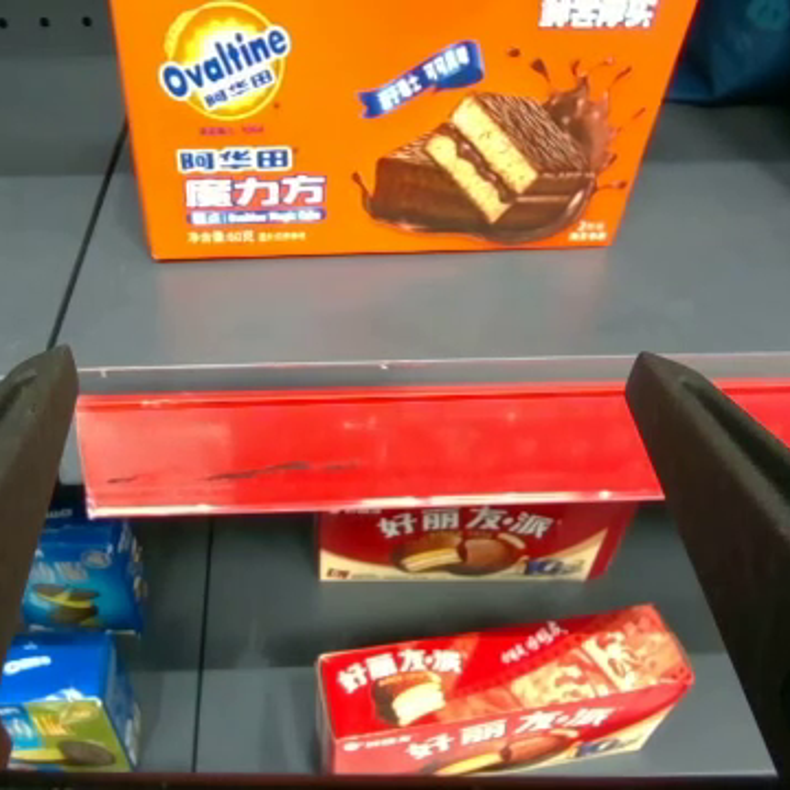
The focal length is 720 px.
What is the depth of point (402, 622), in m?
0.614
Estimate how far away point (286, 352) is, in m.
0.242
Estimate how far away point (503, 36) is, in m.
0.228
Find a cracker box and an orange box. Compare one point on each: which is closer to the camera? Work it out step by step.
Cracker box: pixel (540, 694), depth ≈ 46.9 cm
Orange box: pixel (385, 123), depth ≈ 24.4 cm
Depths: 24.4 < 46.9
Answer: orange box
